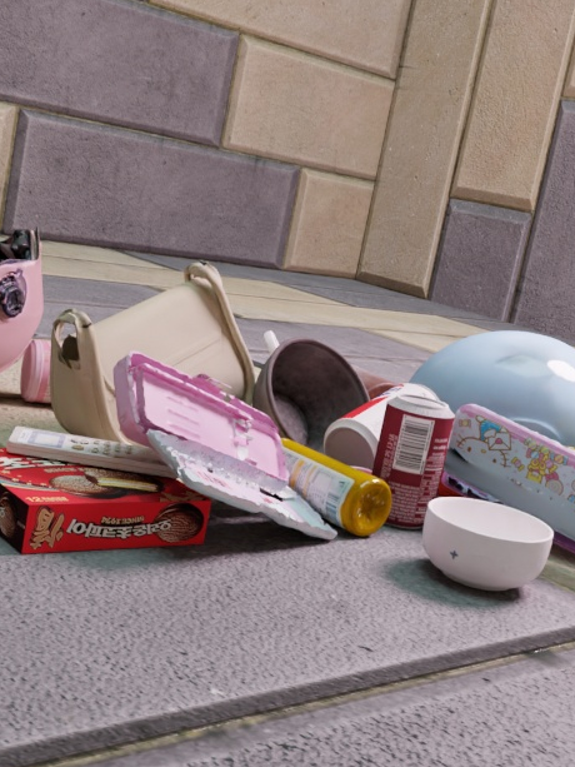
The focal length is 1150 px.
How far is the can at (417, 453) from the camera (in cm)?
105.1
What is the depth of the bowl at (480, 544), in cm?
93.3
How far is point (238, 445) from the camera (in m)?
0.90
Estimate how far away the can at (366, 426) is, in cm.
116.1
